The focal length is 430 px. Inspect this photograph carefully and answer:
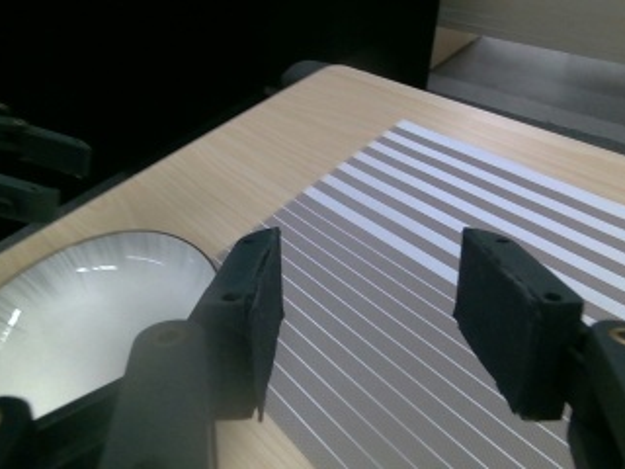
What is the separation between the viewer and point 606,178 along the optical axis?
0.349 metres

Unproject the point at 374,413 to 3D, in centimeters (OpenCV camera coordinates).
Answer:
(3.7, 10.6, 24.9)

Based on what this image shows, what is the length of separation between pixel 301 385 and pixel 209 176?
24.9 centimetres

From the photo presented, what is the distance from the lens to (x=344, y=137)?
45.0cm

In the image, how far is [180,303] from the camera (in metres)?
0.307

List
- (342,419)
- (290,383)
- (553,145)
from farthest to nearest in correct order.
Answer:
(553,145)
(290,383)
(342,419)

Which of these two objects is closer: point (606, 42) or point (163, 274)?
point (163, 274)

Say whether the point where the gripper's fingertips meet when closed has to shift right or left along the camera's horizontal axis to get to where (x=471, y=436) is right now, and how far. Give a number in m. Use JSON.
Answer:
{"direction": "right", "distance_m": 0.074}

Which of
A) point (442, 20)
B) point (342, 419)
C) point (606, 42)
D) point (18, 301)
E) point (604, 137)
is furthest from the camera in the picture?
point (442, 20)

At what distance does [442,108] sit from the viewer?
18.19 inches

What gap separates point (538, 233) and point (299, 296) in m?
0.190

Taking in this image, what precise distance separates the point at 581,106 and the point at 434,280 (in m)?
1.590

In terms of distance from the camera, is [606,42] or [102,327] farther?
[606,42]

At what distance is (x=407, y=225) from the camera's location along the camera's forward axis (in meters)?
0.347

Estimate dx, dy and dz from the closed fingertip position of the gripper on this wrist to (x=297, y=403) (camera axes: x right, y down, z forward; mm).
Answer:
(-23, 97, 148)

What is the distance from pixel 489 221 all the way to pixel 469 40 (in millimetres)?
1980

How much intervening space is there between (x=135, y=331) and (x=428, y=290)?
0.209 metres

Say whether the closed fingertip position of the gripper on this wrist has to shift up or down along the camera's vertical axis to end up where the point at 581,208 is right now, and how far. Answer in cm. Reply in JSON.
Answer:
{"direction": "up", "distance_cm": 2.7}

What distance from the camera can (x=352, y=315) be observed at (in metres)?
0.297

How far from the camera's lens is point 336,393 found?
0.854 ft

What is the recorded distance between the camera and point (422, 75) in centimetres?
139.6

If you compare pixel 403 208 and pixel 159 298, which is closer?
pixel 159 298

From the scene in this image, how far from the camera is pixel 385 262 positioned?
1.063ft

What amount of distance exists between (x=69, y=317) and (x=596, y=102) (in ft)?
5.930

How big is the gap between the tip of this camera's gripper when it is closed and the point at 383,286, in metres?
0.204

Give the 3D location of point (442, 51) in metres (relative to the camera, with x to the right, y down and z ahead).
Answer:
(0.593, -0.832, 1.894)

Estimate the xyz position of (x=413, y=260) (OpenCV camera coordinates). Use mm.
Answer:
(77, 20, 322)
